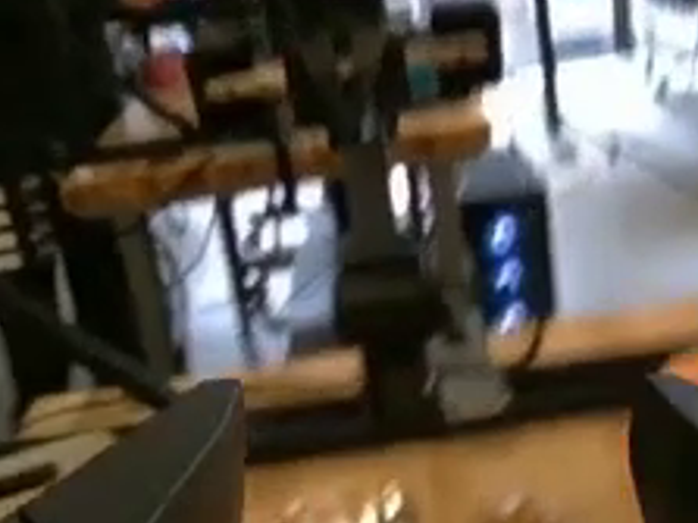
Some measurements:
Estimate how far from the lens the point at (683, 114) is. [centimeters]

465.3 centimeters

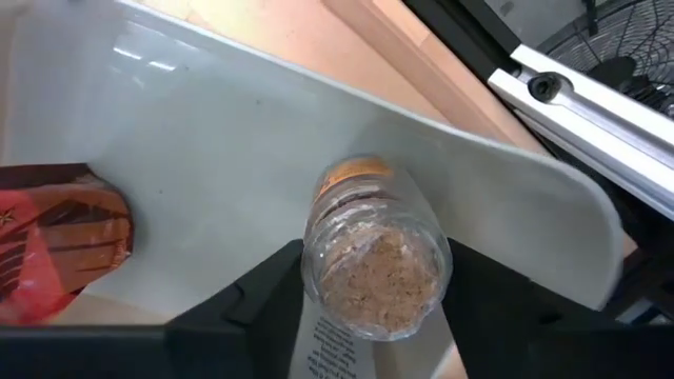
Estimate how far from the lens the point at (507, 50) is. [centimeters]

13.3 centimeters

